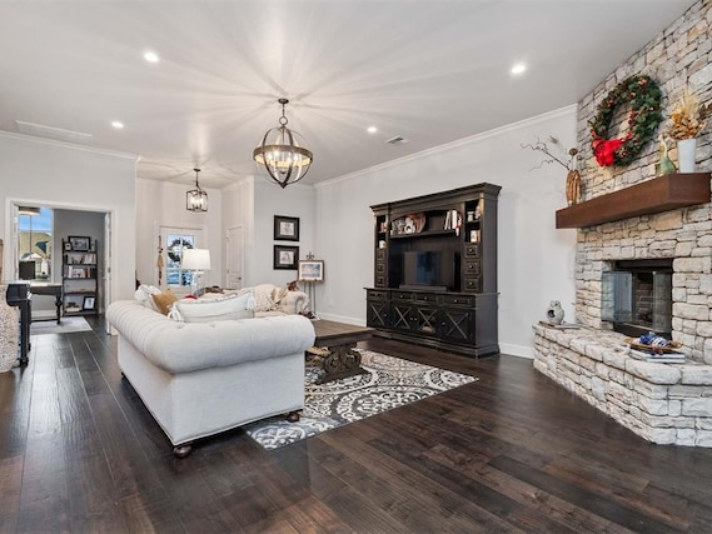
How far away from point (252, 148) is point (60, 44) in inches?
113

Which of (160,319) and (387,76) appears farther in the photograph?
(387,76)

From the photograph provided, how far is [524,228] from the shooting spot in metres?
4.98

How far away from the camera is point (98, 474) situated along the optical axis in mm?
2044

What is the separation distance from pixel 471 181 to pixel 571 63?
2.11 metres

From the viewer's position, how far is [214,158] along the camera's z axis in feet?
20.9

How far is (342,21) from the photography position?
288cm

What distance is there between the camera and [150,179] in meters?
7.69

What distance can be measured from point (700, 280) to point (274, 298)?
4.27 m

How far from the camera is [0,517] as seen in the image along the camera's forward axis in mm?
1675

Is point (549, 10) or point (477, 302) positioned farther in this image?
point (477, 302)

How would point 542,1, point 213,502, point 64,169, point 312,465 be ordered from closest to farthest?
point 213,502 < point 312,465 < point 542,1 < point 64,169

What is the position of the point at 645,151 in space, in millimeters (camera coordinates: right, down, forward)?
(2521, -1007, 3446)

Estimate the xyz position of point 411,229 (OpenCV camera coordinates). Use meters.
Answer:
(0.86, -0.59, 6.07)

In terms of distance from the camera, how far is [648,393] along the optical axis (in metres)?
2.65

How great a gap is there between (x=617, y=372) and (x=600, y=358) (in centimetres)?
20

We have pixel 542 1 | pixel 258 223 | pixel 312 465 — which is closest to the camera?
pixel 312 465

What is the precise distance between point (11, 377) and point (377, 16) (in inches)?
189

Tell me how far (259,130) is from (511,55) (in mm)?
3141

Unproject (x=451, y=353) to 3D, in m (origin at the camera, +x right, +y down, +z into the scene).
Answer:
(1.25, 1.14, 5.11)

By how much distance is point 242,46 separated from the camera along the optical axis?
316cm

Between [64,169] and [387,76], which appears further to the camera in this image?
[64,169]

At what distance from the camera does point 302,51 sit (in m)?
3.25
